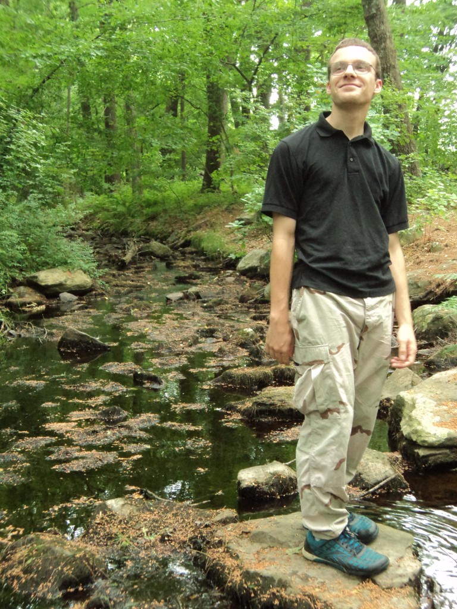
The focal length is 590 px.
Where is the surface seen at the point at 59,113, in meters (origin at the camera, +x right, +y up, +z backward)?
(-5.10, 5.77, -17.92)

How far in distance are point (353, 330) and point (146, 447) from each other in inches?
103

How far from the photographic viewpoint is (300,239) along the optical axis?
2.68 meters

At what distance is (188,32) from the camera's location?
16.1 metres

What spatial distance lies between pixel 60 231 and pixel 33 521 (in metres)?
10.3

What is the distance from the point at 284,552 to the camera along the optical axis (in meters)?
2.79

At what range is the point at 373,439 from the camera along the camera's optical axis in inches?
191

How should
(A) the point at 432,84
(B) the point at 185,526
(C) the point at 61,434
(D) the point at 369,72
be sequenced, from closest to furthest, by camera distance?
(D) the point at 369,72 < (B) the point at 185,526 < (C) the point at 61,434 < (A) the point at 432,84

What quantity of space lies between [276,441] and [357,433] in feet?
7.00

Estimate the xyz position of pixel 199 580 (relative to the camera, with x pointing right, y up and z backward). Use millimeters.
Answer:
(-141, -1321, -2848)

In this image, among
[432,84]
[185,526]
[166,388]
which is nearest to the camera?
[185,526]

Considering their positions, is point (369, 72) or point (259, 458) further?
point (259, 458)

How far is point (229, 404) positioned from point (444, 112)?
472 inches

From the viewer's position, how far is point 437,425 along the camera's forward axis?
4.30m

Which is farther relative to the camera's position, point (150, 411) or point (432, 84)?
point (432, 84)

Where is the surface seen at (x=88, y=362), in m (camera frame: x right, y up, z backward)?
(-1.75, -0.73, -7.48)

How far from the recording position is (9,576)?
282 cm

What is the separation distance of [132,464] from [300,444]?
208cm

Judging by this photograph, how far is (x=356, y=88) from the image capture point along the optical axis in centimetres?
258

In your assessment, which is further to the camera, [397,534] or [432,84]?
[432,84]

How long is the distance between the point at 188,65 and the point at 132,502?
15.3 m

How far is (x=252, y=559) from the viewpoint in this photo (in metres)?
2.77

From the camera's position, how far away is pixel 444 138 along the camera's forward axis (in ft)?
50.5
